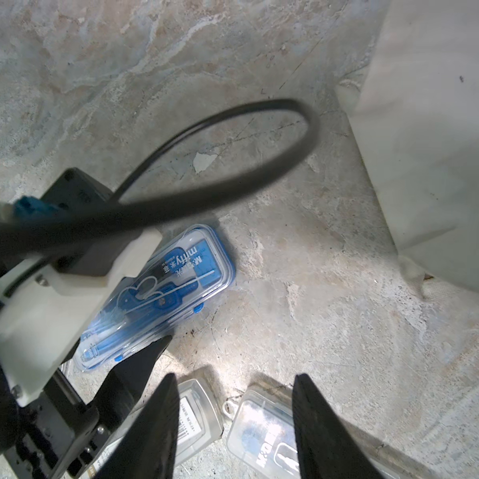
Lining my fingers up with the barcode label located at column 188, row 423 takes a sideways move of 1.3 inches left.
To point right at the barcode label located at column 188, row 423, the image-frame shift for the gripper is down.
Measured along the approach axis, the fingertips are short of the barcode label located at column 188, row 423 by 2.5 inches.
Distance from the claw tips to the blue-rimmed case located at column 188, row 272 is estimated at 4.9 inches.
